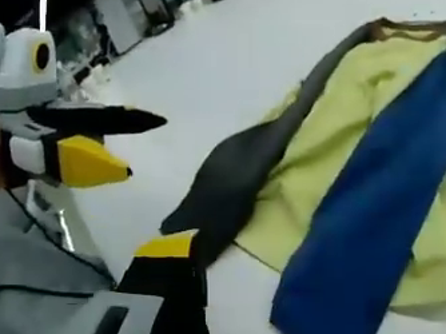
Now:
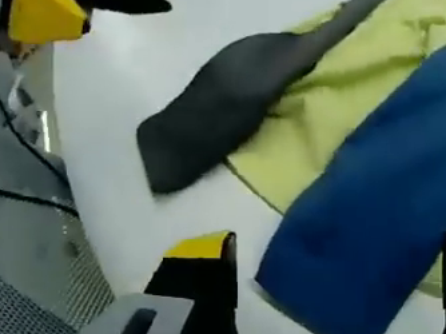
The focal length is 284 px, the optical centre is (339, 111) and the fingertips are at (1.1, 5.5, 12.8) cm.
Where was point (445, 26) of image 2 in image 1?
[390, 79]
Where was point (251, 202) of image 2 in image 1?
[258, 268]
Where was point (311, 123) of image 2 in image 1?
[291, 199]
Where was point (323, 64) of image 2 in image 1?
[292, 148]
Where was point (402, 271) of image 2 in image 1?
[375, 297]
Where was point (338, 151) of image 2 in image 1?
[313, 217]
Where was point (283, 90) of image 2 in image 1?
[265, 177]
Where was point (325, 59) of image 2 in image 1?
[292, 143]
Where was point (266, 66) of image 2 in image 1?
[248, 160]
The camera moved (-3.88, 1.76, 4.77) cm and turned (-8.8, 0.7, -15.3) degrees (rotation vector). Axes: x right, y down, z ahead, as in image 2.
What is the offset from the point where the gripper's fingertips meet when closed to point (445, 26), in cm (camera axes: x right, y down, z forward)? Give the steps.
In image 1: (390, 79)
Lens distortion: too large to triangulate
Depth ≈ 26.8 cm
Right of the camera ≈ 10.9 cm
Down from the camera ≈ -8.8 cm
Offset = (right, down, depth) - fingertips = (10.9, -8.8, 26.8) - (1.1, 5.5, 12.8) = (9.8, -14.3, 14.0) cm
Would closing now pinch that exact spot? no
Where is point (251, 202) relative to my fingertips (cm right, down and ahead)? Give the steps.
In image 1: (258, 268)
Lens distortion: too large to triangulate
Depth ≈ 15.9 cm
Right of the camera ≈ -5.3 cm
Down from the camera ≈ 5.5 cm
Offset = (right, down, depth) - fingertips = (-5.3, 5.5, 15.9) - (1.1, 5.5, 12.8) = (-6.4, 0.0, 3.1) cm
Would closing now pinch that exact spot? no
